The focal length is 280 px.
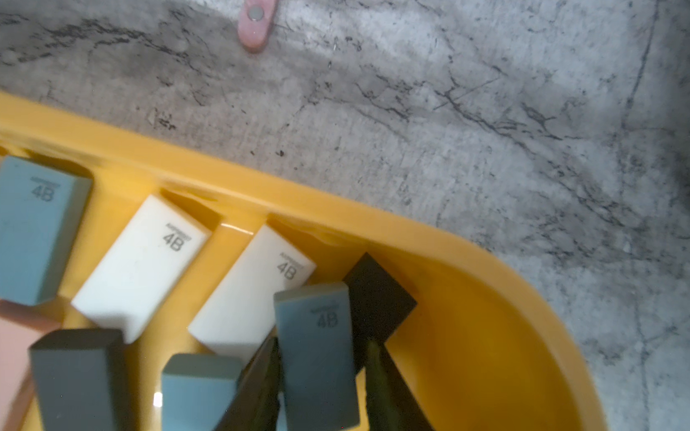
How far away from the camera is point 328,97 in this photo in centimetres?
11.7

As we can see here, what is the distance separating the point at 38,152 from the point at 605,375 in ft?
0.80

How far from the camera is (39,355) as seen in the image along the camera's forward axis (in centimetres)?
8.4

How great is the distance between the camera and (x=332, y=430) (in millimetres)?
91

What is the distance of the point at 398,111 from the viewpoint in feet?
0.40

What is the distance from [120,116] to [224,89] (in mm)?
42

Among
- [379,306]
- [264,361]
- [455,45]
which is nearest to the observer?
[264,361]

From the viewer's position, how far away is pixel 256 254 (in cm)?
9.7

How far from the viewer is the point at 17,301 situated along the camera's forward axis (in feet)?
0.29

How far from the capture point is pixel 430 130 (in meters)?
0.12

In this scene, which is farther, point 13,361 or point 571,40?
point 571,40

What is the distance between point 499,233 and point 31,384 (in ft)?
0.62

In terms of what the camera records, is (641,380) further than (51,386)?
Yes

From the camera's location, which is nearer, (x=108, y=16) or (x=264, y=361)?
(x=264, y=361)

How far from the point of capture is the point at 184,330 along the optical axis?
0.339 feet

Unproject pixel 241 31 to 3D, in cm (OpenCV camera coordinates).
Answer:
(-4.2, -6.9, 10.5)

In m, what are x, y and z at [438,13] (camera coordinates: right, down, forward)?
(0.042, -0.086, 0.125)

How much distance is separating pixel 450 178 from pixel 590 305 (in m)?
0.08

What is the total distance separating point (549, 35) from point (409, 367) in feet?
0.50

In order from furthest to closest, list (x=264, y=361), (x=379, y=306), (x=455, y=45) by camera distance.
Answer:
(x=455, y=45), (x=379, y=306), (x=264, y=361)

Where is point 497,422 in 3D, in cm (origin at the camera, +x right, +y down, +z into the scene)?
(3.9, 5.0, 8.0)

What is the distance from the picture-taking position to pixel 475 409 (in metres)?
0.09

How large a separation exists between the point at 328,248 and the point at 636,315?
0.14 m
